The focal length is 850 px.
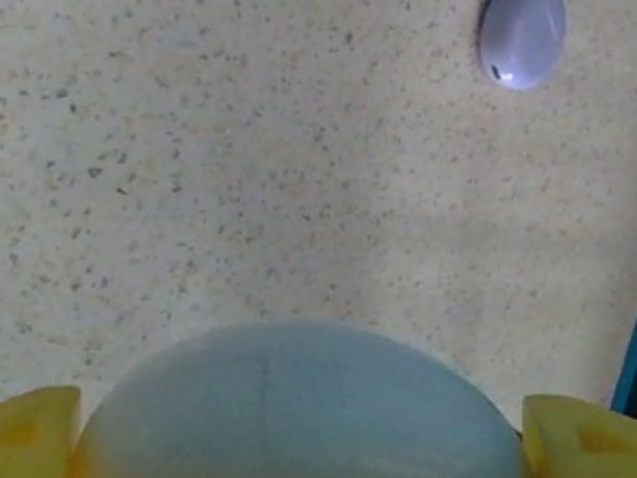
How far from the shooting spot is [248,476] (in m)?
0.080

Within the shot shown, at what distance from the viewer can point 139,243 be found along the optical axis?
26.3 cm

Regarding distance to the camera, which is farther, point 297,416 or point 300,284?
point 300,284

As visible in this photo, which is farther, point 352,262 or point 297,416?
point 352,262

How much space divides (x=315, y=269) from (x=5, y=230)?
0.134m

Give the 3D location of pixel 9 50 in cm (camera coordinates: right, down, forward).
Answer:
(-7.9, -4.8, 21.0)

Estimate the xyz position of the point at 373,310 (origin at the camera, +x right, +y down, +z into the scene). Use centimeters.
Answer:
(2.3, 3.0, 36.9)

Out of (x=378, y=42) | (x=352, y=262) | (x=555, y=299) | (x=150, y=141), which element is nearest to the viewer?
(x=150, y=141)

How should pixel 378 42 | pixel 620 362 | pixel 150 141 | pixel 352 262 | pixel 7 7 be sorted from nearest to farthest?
pixel 7 7
pixel 150 141
pixel 378 42
pixel 352 262
pixel 620 362

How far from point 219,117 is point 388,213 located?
0.356 ft

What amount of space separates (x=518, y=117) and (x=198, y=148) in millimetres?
199

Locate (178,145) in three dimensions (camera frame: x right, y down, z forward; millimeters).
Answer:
(-44, -29, 261)

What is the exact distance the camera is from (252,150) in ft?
0.935

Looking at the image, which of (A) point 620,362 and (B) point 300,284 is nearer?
(B) point 300,284

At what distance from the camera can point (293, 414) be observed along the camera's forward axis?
82 millimetres

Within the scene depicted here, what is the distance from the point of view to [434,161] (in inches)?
14.47

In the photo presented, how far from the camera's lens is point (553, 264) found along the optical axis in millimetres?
489

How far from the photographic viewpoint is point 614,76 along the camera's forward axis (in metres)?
0.476

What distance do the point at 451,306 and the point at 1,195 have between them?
0.818 feet

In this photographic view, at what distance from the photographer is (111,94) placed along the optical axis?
0.775 feet

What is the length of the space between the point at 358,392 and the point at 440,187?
0.301 meters

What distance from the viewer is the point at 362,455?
8.1 cm
